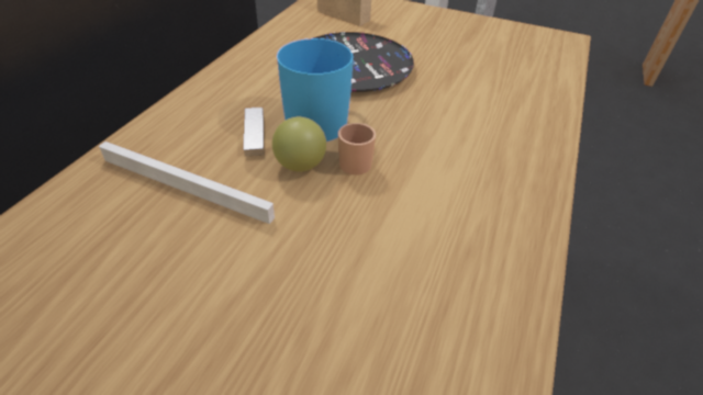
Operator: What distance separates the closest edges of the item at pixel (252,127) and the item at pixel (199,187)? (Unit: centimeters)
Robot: 8
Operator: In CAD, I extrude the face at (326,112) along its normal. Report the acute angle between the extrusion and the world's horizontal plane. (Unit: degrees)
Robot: 3
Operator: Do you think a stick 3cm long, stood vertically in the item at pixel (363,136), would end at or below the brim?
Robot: yep
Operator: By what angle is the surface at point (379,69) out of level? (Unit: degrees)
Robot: 0
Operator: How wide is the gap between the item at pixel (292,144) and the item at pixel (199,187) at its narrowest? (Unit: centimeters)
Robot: 6
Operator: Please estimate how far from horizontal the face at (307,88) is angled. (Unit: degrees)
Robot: 89
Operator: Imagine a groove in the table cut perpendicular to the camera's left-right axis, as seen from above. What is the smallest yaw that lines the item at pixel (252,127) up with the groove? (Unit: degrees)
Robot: 10
